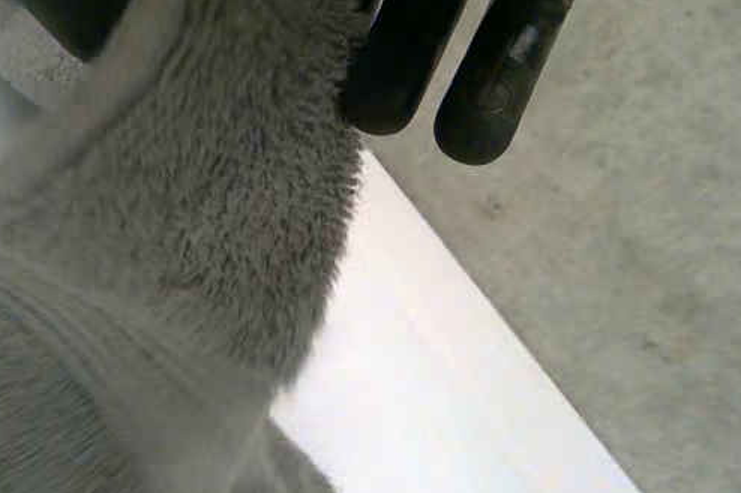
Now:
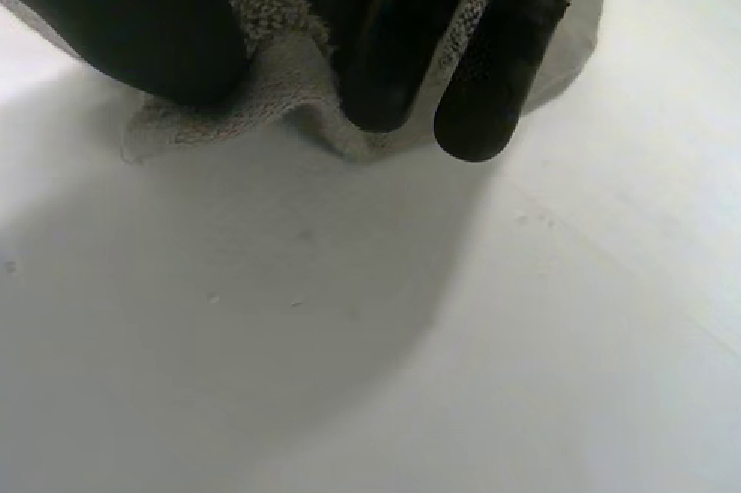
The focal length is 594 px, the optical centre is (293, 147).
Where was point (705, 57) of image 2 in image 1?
[404, 480]
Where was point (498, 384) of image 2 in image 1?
out of view
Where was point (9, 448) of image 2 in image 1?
out of view
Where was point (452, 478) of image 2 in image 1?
out of view
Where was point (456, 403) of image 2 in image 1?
out of view
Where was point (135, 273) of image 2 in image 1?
out of view
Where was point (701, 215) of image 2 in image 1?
out of view
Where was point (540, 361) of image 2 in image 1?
out of view
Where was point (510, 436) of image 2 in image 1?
out of view
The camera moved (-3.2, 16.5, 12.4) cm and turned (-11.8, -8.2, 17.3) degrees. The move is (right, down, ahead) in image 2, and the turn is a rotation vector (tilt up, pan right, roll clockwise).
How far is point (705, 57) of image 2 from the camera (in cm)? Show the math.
Same point in image 1: (404, 480)
Lens distortion: small
Without the rotation = (404, 480) rotated by (11.8, 8.2, -17.3) degrees = (555, 290)
Parallax in y = 290 - 57 = 233 px
Pixels from centre = 290 - 147 = 143 px
Depth = (focal length * move down - pixels from centre * move ahead) / parallax = (594 * 16.5 - 143 * 12.4) / 233 = (9801 - 1773.2) / 233 = 8027.8 / 233 = 34.5 cm
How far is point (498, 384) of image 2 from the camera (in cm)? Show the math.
Same point in image 1: out of view, so can't triangulate
Depth by eye: about 19.9 cm
